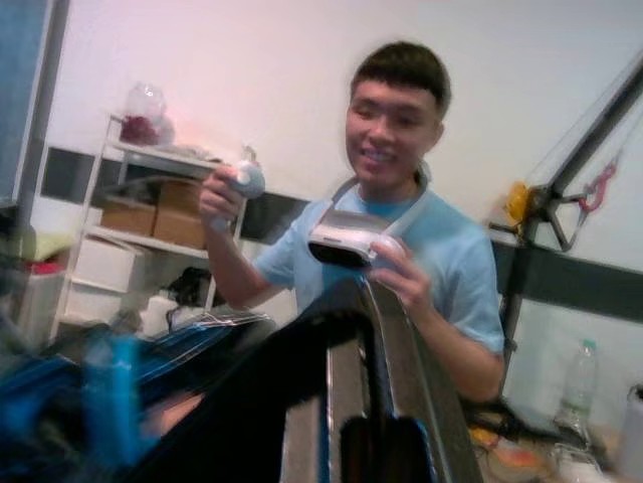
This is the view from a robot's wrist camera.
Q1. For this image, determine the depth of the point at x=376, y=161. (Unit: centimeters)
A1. I'd estimate 70.5 cm.

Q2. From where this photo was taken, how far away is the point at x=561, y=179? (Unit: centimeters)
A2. The camera is 129.5 cm from the point at x=561, y=179.

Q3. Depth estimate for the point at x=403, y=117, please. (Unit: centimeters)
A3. The point at x=403, y=117 sits about 66.7 cm away.

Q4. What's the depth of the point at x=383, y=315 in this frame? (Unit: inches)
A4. Looks like 3.0 in.

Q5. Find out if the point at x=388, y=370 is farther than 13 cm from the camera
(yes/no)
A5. No.

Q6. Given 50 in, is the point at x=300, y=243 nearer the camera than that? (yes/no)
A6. Yes.

